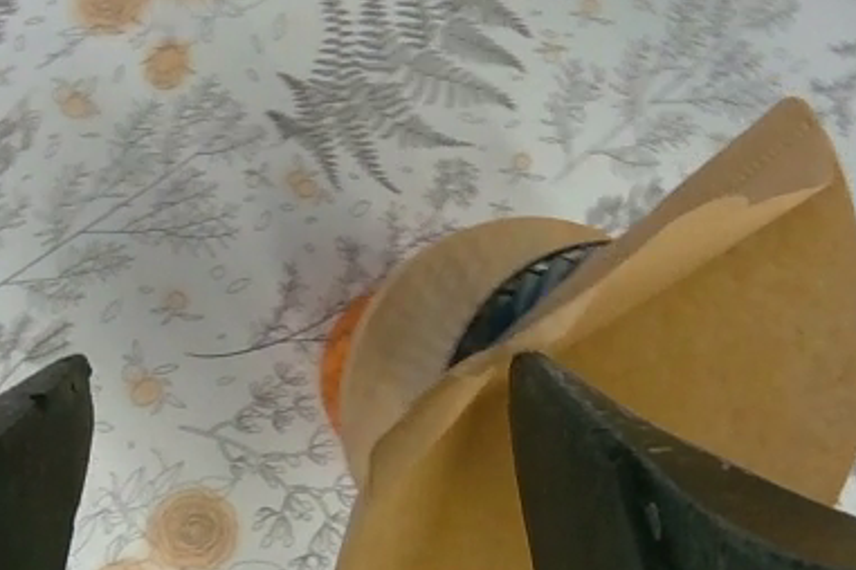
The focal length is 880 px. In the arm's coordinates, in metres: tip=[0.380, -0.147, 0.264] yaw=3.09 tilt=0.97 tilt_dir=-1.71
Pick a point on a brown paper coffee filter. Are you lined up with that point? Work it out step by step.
Brown paper coffee filter: at (724, 317)
Spot straight below the gripper: (235, 360)
Offset right in the image ≈ 0.083 m
Offset up in the image ≈ 0.010 m
Image right, in the arm's axes = (cos(yaw), sin(yaw)) = (cos(3.09), sin(3.09)) = (-0.999, 0.052)
Image up, in the arm's axes = (-sin(yaw), cos(yaw)) = (-0.052, -0.999)
Move = offset right * image right + offset up * image up = 0.083 * (-0.999, 0.052) + 0.010 * (-0.052, -0.999) = (-0.083, -0.006) m
Target = tip + move = (0.380, -0.147) + (-0.083, -0.006) = (0.297, -0.153) m
Length of the move = sqrt((-0.083)^2 + (-0.006)^2) = 0.083 m
Lined up (within 0.02 m)? 0.083 >= 0.02, so no
